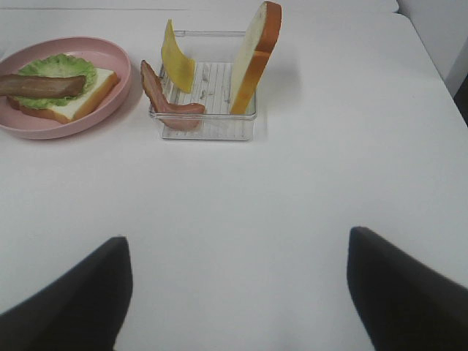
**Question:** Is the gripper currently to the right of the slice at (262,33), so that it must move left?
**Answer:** no

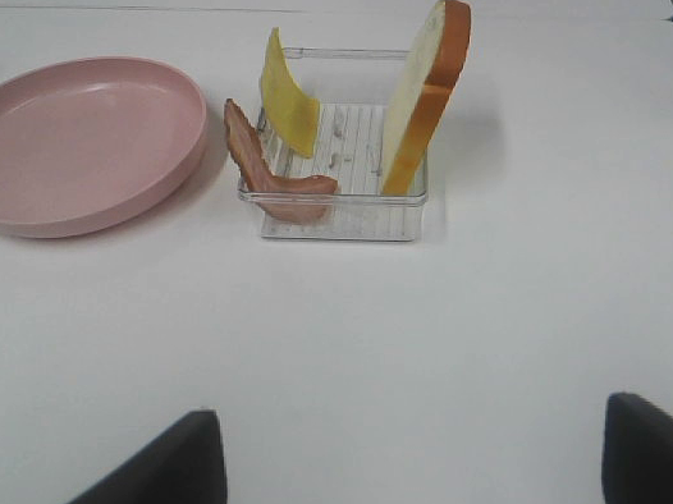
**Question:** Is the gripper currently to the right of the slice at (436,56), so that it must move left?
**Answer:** no

